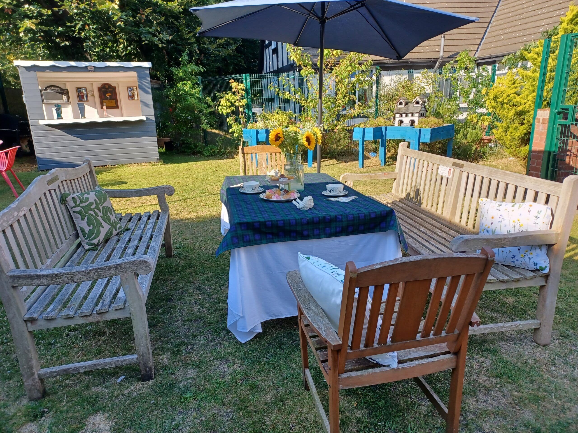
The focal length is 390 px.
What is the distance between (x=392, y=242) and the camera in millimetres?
2842

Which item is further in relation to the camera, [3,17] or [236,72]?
[236,72]

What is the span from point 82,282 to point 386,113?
9880 mm

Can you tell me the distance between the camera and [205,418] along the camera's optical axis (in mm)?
2086

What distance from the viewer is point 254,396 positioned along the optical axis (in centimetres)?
223

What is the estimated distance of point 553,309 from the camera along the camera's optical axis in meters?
2.59

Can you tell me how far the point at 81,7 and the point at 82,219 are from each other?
11.4 metres

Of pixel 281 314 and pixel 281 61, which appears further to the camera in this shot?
pixel 281 61

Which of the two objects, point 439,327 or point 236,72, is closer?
point 439,327

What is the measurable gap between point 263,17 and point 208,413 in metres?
3.97

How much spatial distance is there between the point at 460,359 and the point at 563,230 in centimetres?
124

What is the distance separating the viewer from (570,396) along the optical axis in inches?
86.0

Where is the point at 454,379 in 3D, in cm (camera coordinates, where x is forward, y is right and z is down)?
(186, 78, 77)

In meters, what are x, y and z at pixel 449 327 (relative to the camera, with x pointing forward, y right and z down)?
(1.73, 0.71, 0.49)

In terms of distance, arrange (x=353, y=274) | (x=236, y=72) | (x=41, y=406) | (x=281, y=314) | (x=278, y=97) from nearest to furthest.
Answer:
1. (x=353, y=274)
2. (x=41, y=406)
3. (x=281, y=314)
4. (x=278, y=97)
5. (x=236, y=72)

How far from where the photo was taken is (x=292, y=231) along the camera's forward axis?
2.62 m

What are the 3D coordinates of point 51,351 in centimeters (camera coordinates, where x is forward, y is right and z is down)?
(269, -163, 93)

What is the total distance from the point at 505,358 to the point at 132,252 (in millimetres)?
2701

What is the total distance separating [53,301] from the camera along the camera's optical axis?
2.28m

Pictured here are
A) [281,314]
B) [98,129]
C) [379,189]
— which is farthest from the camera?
[98,129]

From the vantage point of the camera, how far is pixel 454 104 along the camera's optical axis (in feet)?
32.1

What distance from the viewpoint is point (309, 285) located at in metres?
2.00

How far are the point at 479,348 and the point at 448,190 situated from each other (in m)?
1.46
